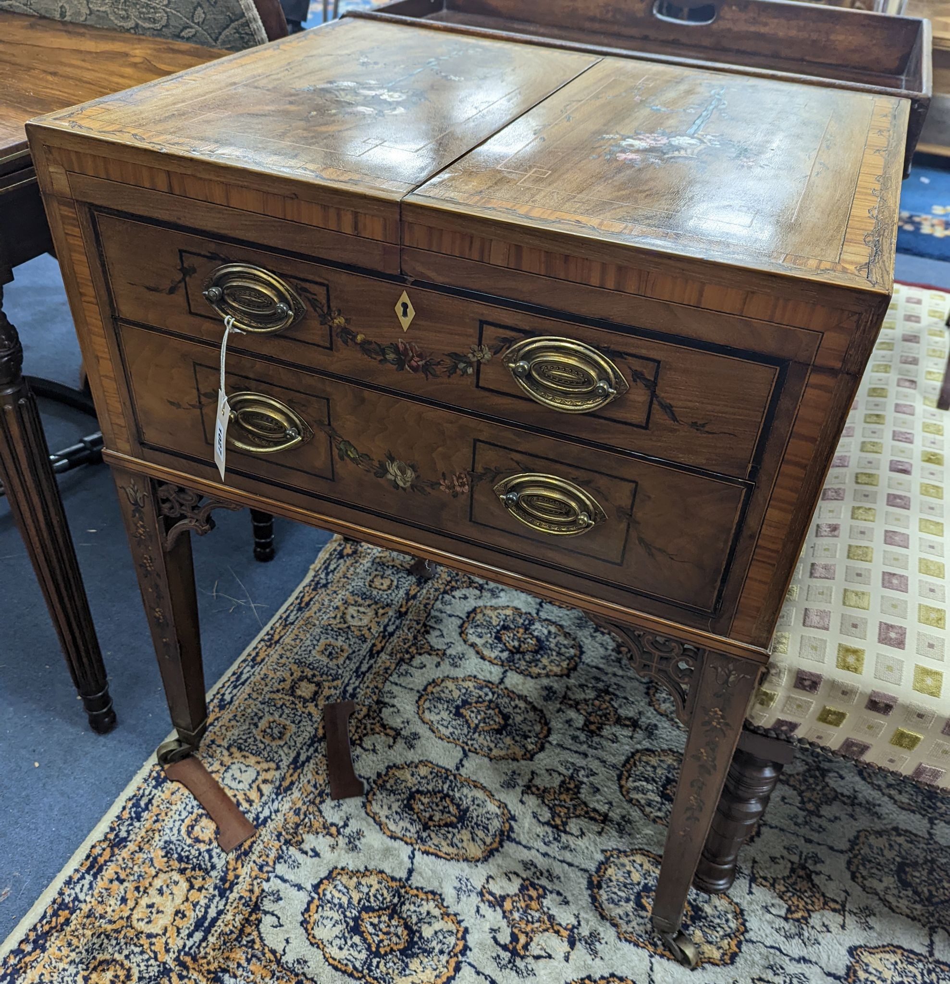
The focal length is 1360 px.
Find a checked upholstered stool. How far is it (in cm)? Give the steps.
Pixel: (862, 595)
Edge pixels: (720, 890), (941, 294)
Size in the image = sqrt((941 - 720)**2 + (890 - 294)**2) = 636 px
Actual size ~ 54.3 cm
Depth = focal length * actual size / size in the image = 1360 * 54.3 / 636 = 116.1 cm
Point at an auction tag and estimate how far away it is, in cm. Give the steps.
Pixel: (223, 403)
Edge pixels: (223, 480), (228, 315)
Size in the image = sqrt((228 - 223)**2 + (480 - 315)**2) = 165 px
Actual size ~ 13.8 cm
Depth = focal length * actual size / size in the image = 1360 * 13.8 / 165 = 113.7 cm
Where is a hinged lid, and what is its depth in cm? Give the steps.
Pixel: (326, 114)
Edge pixels: (46, 141), (594, 63)
Size in the image = sqrt((594 - 46)**2 + (141 - 63)**2) = 554 px
Actual size ~ 45.5 cm
Depth = focal length * actual size / size in the image = 1360 * 45.5 / 554 = 111.7 cm
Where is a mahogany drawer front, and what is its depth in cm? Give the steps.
Pixel: (461, 351)
Edge pixels: (106, 263), (766, 420)
Size in the image = sqrt((766 - 106)**2 + (420 - 263)**2) = 678 px
Actual size ~ 50.7 cm
Depth = focal length * actual size / size in the image = 1360 * 50.7 / 678 = 101.7 cm
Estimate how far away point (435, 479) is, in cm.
109.1
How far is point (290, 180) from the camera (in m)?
0.993
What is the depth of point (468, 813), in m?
1.392
